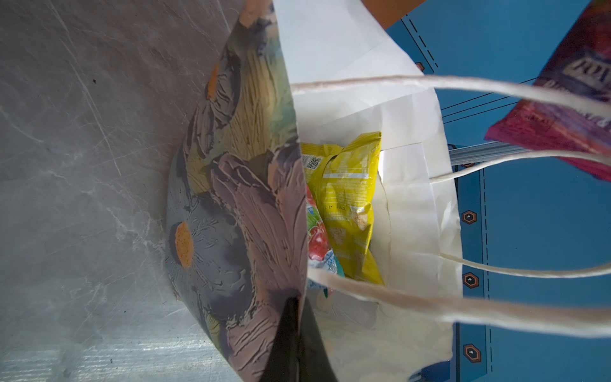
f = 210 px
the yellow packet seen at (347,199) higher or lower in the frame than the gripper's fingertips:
higher
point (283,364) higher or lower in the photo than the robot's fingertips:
lower
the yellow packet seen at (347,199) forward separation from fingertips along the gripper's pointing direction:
10.9 centimetres
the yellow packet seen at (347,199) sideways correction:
4.4 centimetres right
